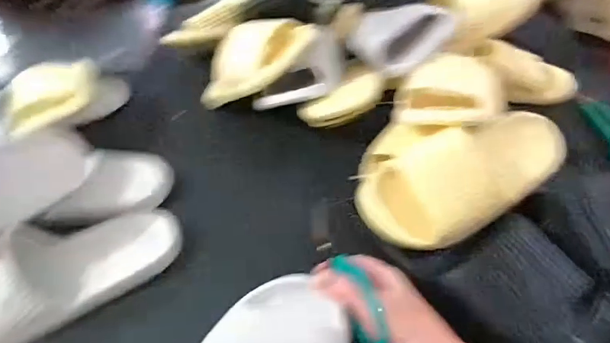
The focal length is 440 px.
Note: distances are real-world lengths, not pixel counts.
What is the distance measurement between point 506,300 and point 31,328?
1.534ft

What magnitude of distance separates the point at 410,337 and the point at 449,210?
145 mm

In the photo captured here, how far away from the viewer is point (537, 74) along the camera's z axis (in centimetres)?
65.4

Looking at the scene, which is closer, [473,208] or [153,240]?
[473,208]

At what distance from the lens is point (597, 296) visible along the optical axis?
1.301 ft

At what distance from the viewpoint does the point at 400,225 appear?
43.6 cm

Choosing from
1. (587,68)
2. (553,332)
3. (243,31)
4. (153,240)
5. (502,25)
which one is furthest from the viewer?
(587,68)

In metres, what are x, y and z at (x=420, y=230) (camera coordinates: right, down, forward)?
(0.114, 0.058, 0.430)

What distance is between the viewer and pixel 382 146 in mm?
535

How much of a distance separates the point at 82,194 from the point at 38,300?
0.15m

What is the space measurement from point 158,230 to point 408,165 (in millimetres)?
290

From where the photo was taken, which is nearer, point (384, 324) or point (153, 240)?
point (384, 324)

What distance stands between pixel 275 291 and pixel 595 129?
50.0 cm

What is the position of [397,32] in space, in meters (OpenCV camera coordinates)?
(0.121, -0.182, 0.571)

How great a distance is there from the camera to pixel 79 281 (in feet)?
1.53

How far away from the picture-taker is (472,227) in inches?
16.94

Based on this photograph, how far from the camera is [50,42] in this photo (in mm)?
1046

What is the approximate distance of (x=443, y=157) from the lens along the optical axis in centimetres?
43.7

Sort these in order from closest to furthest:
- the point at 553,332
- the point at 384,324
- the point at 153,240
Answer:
1. the point at 384,324
2. the point at 553,332
3. the point at 153,240

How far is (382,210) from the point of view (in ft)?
1.45

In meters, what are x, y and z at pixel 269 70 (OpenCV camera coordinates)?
(-0.047, -0.135, 0.579)

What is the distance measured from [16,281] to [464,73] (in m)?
0.53

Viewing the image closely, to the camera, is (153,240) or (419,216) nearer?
(419,216)
